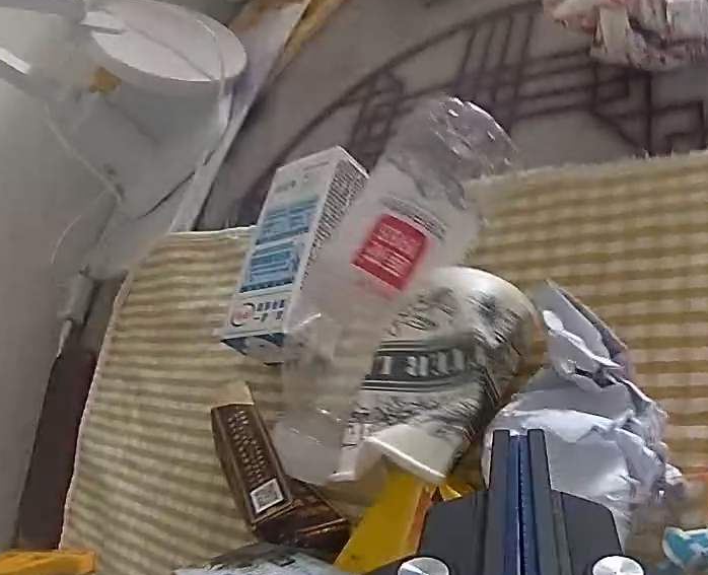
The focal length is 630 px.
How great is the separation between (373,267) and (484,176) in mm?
57

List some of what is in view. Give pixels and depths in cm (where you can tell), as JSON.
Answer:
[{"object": "clear bottle", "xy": [401, 253]}, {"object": "white desk lamp", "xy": [147, 60], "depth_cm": 49.9}, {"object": "crumpled foil ball", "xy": [593, 417], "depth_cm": 16.4}, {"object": "paper cup", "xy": [451, 364], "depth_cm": 20.6}]

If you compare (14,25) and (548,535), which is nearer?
(548,535)

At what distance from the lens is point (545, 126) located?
30.4 cm

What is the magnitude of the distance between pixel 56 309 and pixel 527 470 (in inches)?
22.52

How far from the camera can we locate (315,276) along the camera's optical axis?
0.30 metres

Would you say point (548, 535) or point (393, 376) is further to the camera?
point (393, 376)

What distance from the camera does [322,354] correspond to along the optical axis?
268 mm

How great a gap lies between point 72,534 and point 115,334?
16.1 centimetres

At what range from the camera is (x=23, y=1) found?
44.2 centimetres

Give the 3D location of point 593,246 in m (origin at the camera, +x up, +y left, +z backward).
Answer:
(0.017, -0.100, -0.248)

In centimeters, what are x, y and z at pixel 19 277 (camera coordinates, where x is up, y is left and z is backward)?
(1.1, 33.1, -54.8)

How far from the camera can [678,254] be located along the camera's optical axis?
0.726ft

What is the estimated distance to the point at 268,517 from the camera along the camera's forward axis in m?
0.23

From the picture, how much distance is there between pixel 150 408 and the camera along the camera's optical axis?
406 millimetres

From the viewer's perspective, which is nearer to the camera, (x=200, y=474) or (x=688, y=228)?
(x=688, y=228)

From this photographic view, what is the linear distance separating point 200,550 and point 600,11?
341 millimetres

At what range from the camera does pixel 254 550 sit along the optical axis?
232 mm
